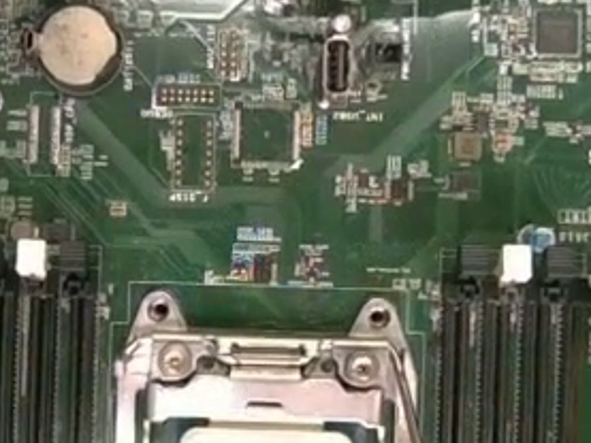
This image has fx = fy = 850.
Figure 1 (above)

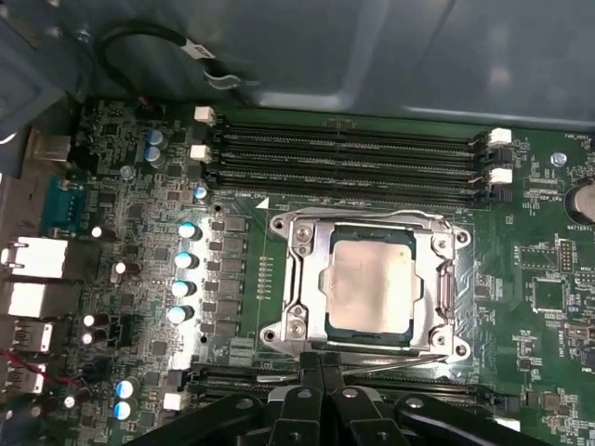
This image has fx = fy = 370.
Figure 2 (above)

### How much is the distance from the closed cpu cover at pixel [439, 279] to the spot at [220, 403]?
12 cm

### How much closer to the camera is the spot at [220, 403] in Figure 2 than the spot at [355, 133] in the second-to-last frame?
12 cm

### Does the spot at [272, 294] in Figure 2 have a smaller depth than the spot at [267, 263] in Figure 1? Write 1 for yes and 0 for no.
1

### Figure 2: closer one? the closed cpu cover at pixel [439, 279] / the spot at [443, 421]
the spot at [443, 421]

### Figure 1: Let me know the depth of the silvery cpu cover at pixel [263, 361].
21 cm

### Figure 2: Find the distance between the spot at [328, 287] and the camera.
18 cm

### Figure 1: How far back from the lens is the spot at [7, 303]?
21 cm

